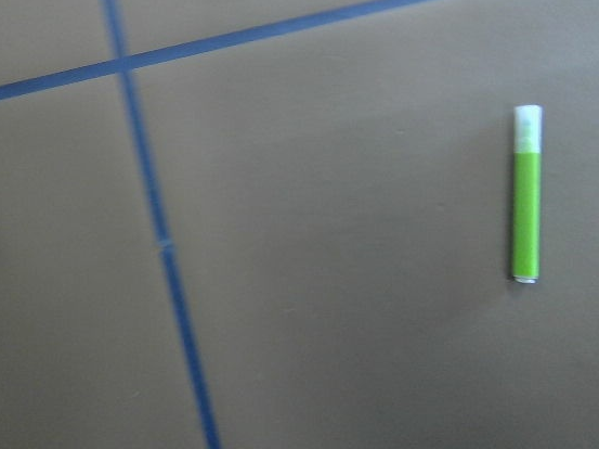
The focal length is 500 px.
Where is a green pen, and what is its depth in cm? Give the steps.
Pixel: (526, 193)
Opposite edges: (524, 282), (529, 105)
Size in the image = √((529 - 524)² + (282 - 105)²) = 177 px
Actual size ≈ 13.5 cm
Depth = focal length · actual size / size in the image = 500 · 13.5 / 177 = 38.1 cm
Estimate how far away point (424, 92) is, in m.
0.384
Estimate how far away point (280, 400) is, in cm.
37.0
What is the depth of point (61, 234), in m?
0.363
